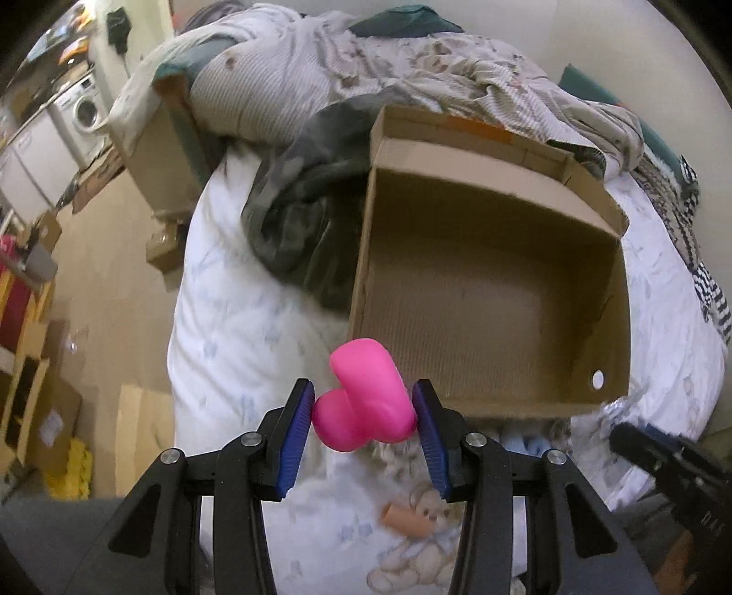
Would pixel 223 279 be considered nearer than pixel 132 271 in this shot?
Yes

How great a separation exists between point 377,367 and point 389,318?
194 mm

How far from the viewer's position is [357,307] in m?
0.197

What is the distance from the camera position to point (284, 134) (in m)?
0.363

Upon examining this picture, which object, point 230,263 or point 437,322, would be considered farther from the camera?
point 230,263

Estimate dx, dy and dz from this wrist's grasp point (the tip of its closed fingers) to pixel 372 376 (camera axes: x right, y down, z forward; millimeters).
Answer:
(4, -12, -33)

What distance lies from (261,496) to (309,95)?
1.643 ft

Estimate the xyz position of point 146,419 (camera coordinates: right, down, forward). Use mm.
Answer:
(-548, 272, 518)

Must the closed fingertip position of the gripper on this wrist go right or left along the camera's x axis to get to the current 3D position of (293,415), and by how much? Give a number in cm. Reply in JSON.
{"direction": "left", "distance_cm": 2.5}

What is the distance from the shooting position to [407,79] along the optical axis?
19.87 inches

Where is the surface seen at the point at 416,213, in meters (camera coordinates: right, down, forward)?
(0.054, -0.099, 0.271)

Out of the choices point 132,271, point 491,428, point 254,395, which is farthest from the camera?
point 132,271

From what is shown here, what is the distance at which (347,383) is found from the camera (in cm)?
10.0

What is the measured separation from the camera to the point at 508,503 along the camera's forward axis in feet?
0.161

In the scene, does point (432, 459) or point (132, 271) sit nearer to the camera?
point (432, 459)

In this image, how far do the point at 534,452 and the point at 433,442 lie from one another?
0.738 ft

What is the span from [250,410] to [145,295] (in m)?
0.923

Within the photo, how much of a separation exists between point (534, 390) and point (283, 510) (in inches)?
11.62

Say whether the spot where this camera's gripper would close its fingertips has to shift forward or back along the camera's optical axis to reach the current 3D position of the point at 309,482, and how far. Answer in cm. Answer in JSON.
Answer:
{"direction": "forward", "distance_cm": 9.5}

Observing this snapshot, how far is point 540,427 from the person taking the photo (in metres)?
0.253

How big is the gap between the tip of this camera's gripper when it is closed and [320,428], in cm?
3.0

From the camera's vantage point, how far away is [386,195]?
24.6 centimetres

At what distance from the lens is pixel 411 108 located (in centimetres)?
30.7

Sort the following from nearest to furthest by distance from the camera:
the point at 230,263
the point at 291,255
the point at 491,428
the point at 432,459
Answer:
1. the point at 432,459
2. the point at 491,428
3. the point at 291,255
4. the point at 230,263

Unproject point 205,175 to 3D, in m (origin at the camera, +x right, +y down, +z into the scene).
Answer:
(-0.312, -0.268, 0.447)

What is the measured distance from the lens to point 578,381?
0.867 feet

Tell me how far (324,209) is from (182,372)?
243mm
